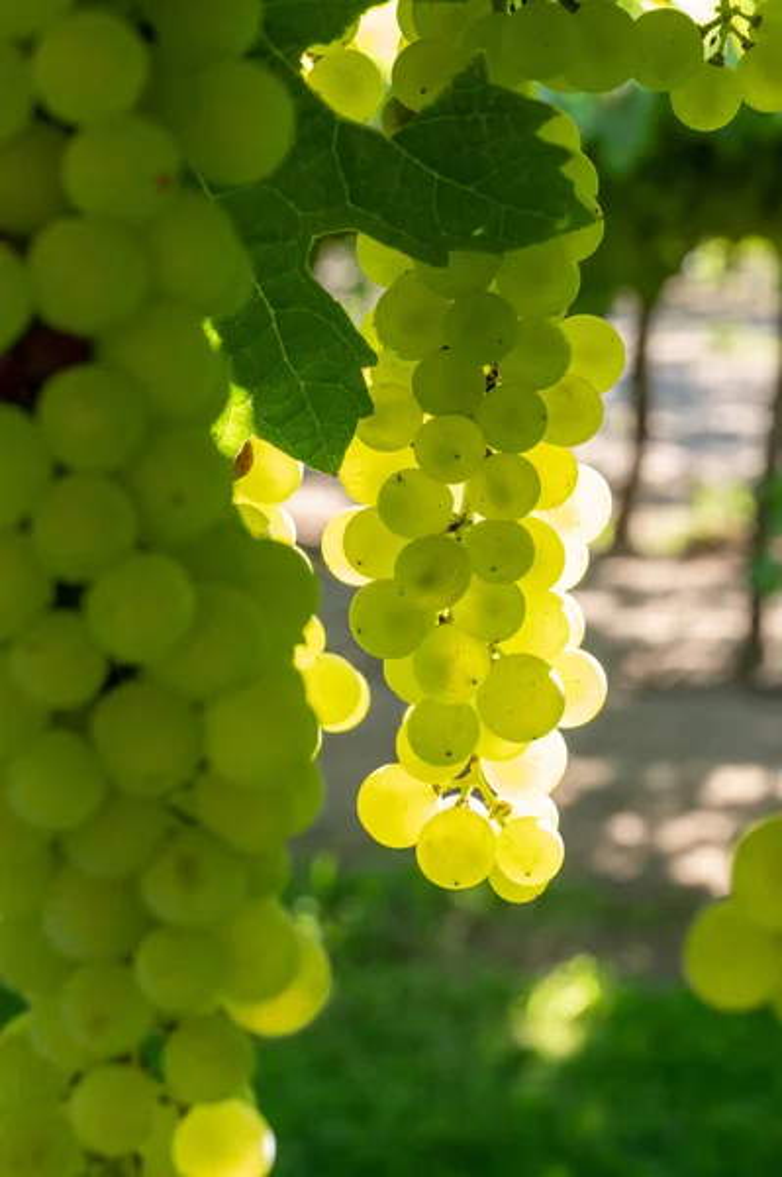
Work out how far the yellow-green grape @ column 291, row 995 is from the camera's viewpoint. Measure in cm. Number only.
34.0
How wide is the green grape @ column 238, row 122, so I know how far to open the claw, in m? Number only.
0.016
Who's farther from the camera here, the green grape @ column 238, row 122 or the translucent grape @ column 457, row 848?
translucent grape
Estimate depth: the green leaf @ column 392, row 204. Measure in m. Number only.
0.406
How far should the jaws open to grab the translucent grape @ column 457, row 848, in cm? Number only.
1.4
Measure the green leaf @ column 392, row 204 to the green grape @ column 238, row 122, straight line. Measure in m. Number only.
0.080
